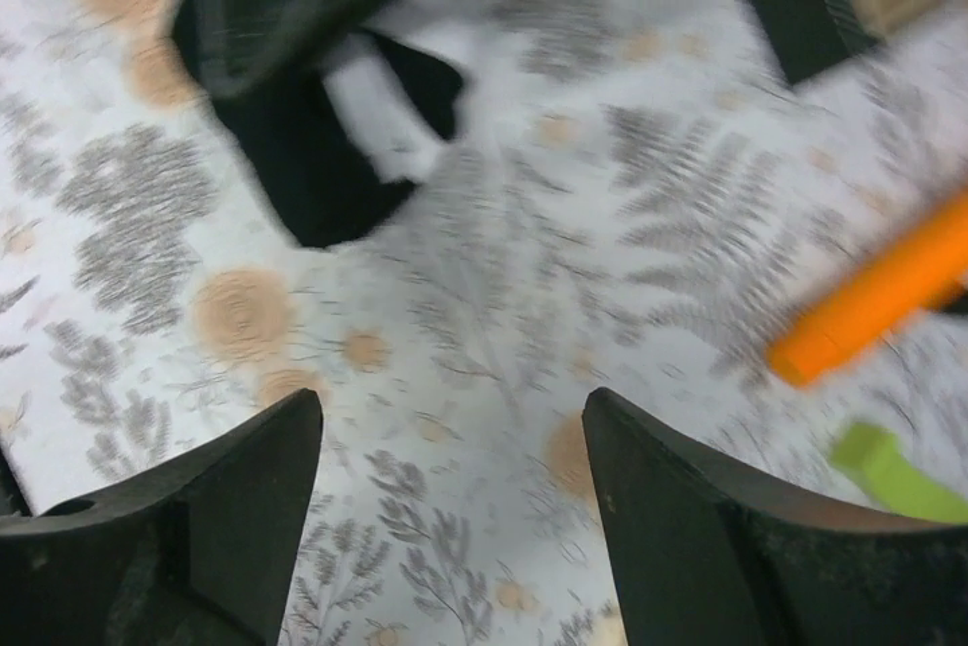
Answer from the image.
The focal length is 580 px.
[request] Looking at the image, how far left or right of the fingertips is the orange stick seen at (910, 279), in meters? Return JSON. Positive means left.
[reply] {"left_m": -0.214}
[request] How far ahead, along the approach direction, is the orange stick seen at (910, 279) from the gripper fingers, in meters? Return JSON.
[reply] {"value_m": 0.109}
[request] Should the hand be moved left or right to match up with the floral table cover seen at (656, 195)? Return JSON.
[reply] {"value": "right"}
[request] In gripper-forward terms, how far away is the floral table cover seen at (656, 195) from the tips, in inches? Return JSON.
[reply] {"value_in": 5.7}
